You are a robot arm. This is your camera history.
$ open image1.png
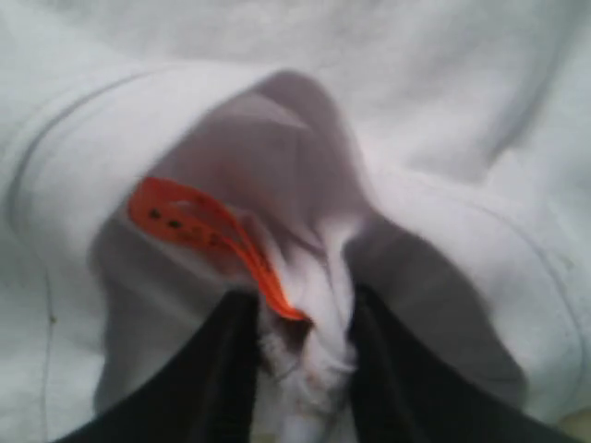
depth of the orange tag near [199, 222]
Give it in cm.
around 11.4 centimetres

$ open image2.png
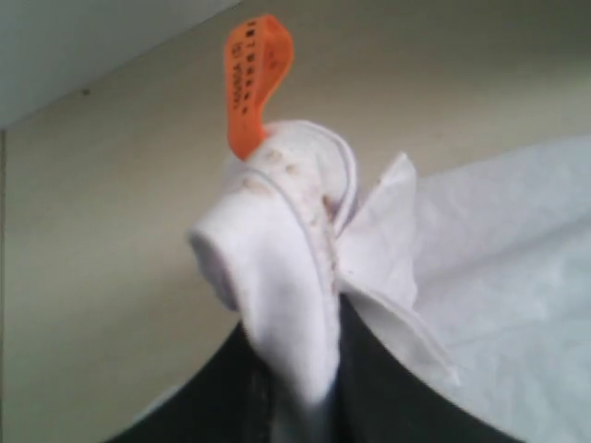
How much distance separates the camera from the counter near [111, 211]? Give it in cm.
around 45.5 centimetres

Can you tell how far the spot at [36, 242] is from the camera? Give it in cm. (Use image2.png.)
around 47.8 centimetres

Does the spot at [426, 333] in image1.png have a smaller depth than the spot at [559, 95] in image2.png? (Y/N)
Y

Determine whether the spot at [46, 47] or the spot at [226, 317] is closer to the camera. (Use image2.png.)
the spot at [226, 317]

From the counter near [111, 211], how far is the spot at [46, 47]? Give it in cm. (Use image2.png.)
around 19.0 centimetres

